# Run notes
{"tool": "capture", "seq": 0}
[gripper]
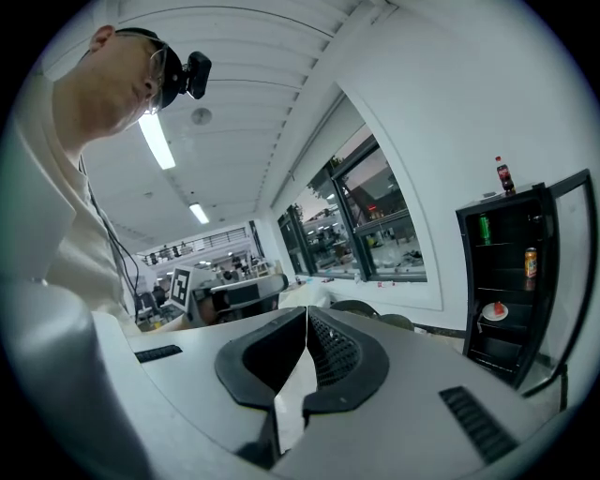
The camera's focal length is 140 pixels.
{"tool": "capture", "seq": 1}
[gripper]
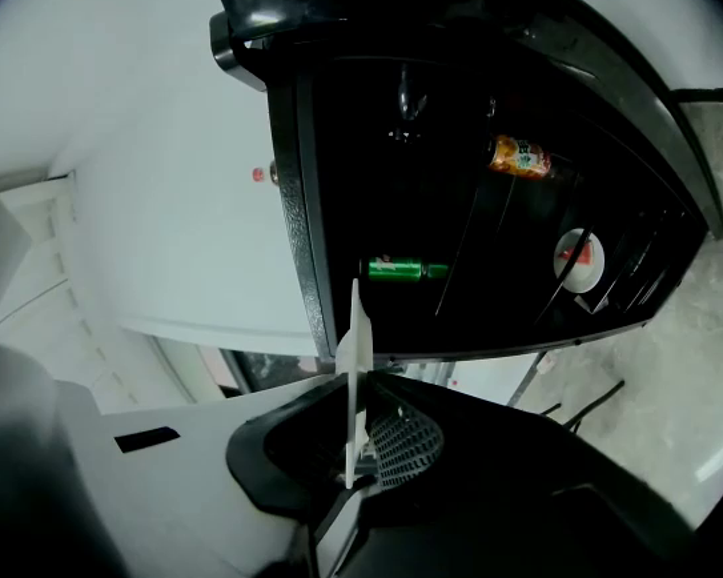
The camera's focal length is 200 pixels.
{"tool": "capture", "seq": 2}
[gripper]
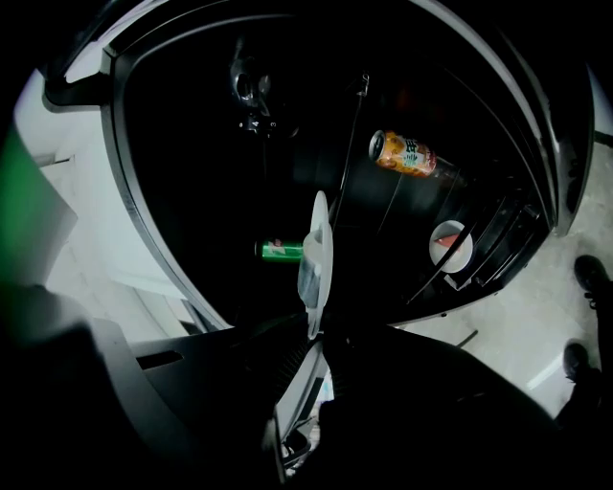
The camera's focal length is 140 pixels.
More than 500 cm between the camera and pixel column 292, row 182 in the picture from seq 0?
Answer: no
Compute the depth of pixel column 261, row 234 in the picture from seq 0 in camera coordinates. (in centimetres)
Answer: 396 cm
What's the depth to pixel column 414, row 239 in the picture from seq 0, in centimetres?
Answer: 123 cm
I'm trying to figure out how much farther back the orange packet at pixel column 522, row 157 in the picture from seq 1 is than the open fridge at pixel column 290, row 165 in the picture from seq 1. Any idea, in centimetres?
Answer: 9 cm
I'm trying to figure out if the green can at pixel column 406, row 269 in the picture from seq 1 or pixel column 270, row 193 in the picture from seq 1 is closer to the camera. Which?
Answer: the green can at pixel column 406, row 269 in the picture from seq 1
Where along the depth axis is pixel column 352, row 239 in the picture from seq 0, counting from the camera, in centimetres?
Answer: 177 cm
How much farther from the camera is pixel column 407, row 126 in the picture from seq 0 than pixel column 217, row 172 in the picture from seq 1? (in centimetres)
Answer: 27 cm
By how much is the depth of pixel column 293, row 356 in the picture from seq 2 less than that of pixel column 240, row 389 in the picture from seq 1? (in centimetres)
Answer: 124 cm
